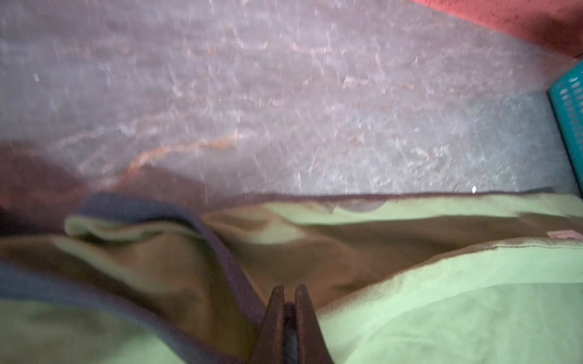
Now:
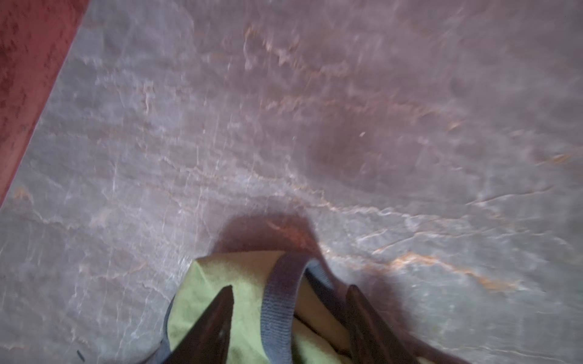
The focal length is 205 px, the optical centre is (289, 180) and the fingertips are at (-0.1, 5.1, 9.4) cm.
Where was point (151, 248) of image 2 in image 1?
out of view
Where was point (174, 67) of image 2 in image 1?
out of view
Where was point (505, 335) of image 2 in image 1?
[252, 174]
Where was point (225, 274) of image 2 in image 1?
out of view
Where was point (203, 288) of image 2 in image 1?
out of view
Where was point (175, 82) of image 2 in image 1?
out of view
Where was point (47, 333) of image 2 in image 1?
out of view
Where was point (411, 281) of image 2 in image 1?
[156, 176]
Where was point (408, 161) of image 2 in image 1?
[98, 85]
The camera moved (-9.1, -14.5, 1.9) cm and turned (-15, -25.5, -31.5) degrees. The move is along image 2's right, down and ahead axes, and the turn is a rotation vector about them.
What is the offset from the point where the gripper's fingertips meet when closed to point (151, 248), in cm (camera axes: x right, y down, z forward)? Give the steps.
Match in image 1: out of view, so can't triangulate
Depth by eye ≈ 16.8 cm
Right of the camera ≈ -11.3 cm
Down from the camera ≈ 5.2 cm
Offset = (right, down, depth) - fingertips = (-11.3, 5.2, 16.8) - (-0.1, 5.1, 9.4) = (-11.2, 0.1, 7.4) cm
Would closing now pinch that exact spot? no
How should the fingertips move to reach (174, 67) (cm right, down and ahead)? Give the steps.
Match in image 1: out of view, so can't triangulate
Depth by eye ≈ 15.9 cm
Right of the camera ≈ -8.9 cm
Down from the camera ≈ -8.2 cm
Offset = (right, down, depth) - fingertips = (-8.9, -8.2, 15.9) - (-0.1, 5.1, 9.4) = (-8.8, -13.3, 6.5) cm
Would closing now pinch that exact spot? no
